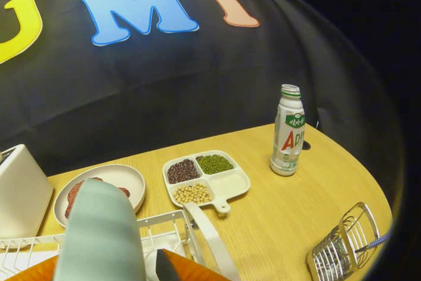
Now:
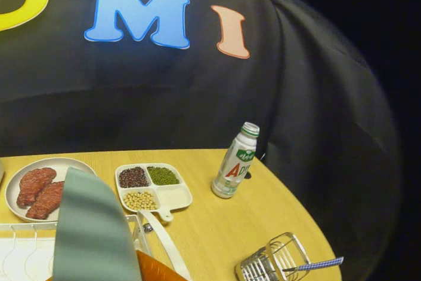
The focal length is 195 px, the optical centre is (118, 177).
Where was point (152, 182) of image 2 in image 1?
[204, 172]
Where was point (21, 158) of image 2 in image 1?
[68, 173]
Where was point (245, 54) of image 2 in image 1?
[254, 21]
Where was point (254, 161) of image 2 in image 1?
[308, 128]
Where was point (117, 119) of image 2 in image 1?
[157, 116]
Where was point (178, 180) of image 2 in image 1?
[231, 165]
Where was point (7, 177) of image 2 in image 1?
[56, 193]
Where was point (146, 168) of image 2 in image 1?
[195, 159]
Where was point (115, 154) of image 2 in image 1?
[162, 151]
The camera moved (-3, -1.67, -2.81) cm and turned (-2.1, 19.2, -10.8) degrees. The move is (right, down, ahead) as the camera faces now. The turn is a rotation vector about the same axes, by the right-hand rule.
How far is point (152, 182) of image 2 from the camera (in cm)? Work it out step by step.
Match in image 1: (204, 172)
Lens distortion: too large to triangulate
Depth ≈ 43.4 cm
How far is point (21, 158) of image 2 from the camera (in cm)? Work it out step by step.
Match in image 1: (68, 173)
Lens distortion: too large to triangulate
Depth ≈ 50.8 cm
